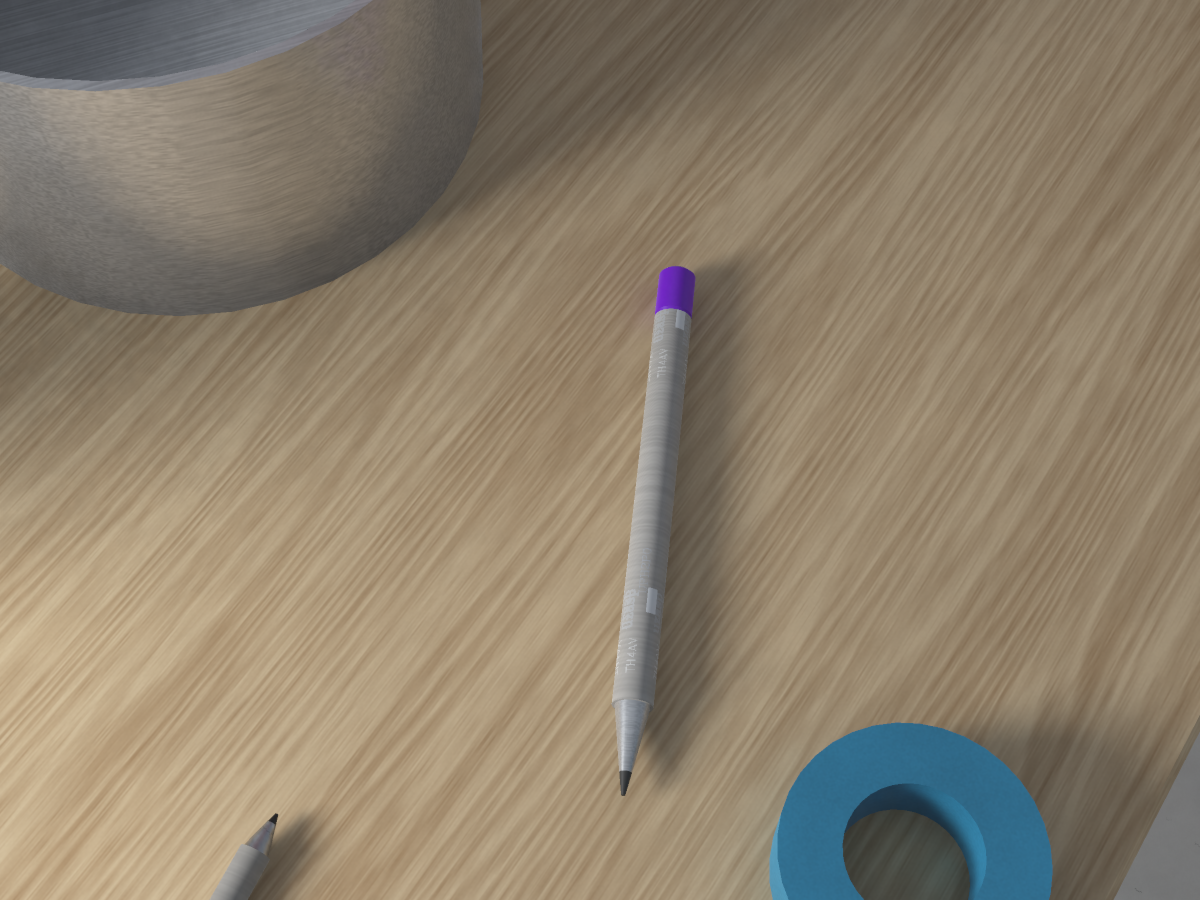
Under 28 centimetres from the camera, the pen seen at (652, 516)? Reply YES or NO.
NO.
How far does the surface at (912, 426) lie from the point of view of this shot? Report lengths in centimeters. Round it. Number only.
46
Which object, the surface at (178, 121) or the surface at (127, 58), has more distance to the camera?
surface at (127, 58)
